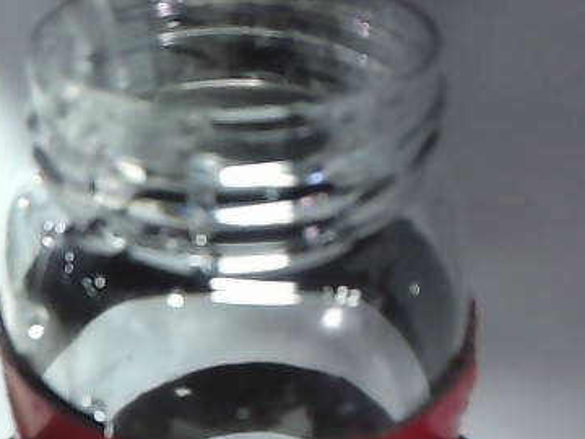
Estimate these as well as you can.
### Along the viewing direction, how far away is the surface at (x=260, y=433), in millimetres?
71 millimetres

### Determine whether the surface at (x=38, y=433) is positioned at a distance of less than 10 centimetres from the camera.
Yes

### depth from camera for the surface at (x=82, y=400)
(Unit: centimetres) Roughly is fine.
7 centimetres

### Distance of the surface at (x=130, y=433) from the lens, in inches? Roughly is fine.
3 inches

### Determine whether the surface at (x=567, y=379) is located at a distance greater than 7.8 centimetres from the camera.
Yes

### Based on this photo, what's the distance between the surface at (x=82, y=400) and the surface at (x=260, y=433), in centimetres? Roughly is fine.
2 centimetres

